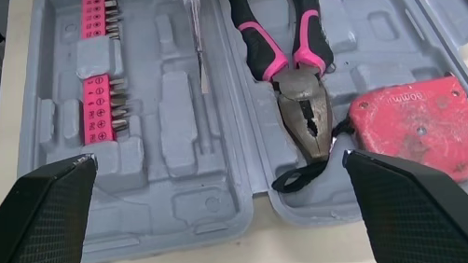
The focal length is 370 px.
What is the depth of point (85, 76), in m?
0.222
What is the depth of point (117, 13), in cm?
25.5
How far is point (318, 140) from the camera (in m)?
0.189
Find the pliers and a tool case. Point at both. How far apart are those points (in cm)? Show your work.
Pliers: at (302, 97), depth ~ 20.2 cm
Tool case: at (180, 174), depth ~ 19.1 cm
Difference across the image ~ 7.8 cm
Depth difference = 20.2 - 19.1 = 1.1 cm
Distance = sqrt(difference across the image**2 + depth difference**2) = sqrt(7.8**2 + 1.1**2) = 7.9 cm
